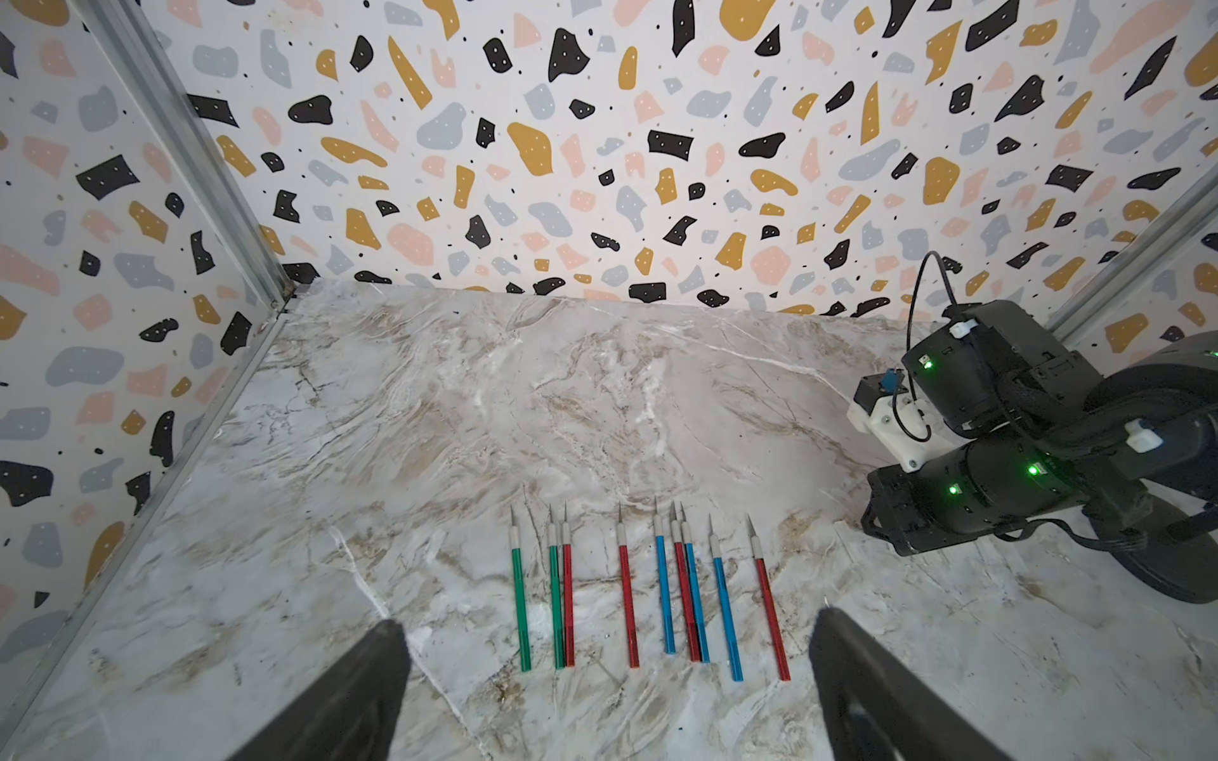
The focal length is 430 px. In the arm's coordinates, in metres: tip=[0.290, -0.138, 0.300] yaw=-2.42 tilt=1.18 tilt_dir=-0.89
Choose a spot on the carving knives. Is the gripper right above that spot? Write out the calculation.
Carving knives: pixel (664, 593)
Going straight down, the gripper lands at: (561, 742)
Offset right in the image ≈ 0.085 m
Offset up in the image ≈ 0.098 m
Image right, in the arm's axes = (cos(yaw), sin(yaw)) = (cos(-2.42), sin(-2.42)) = (-0.751, -0.661)
Image up, in the arm's axes = (-sin(yaw), cos(yaw)) = (0.661, -0.751)
Move = offset right × image right + offset up × image up = 0.085 × (-0.751, -0.661) + 0.098 × (0.661, -0.751) = (0.001, -0.130) m
Target = tip + move = (0.290, -0.138) + (0.001, -0.130) = (0.291, -0.268) m
Distance to move = √(0.001² + (-0.130)²) = 0.130 m
Lined up (within 0.02 m)? 0.130 ≥ 0.02, so no
